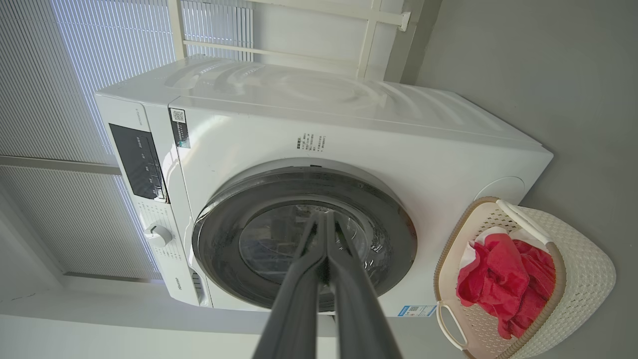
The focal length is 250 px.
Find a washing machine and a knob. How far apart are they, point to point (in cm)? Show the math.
Washing machine: pixel (257, 145), depth ≈ 41.4 cm
Knob: pixel (158, 236), depth ≈ 51.0 cm
Difference across the image ≈ 28.7 cm
Depth difference = 51.0 - 41.4 = 9.6 cm
Straight-line distance = √(difference across the image² + depth difference²) = √(28.7² + 9.6²) = 30.3 cm
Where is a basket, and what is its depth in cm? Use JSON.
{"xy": [585, 272], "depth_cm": 31.2}
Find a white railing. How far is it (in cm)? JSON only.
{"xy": [371, 14], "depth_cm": 105.9}
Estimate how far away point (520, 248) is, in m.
0.432
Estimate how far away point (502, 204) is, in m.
0.394
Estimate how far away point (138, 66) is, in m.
1.092
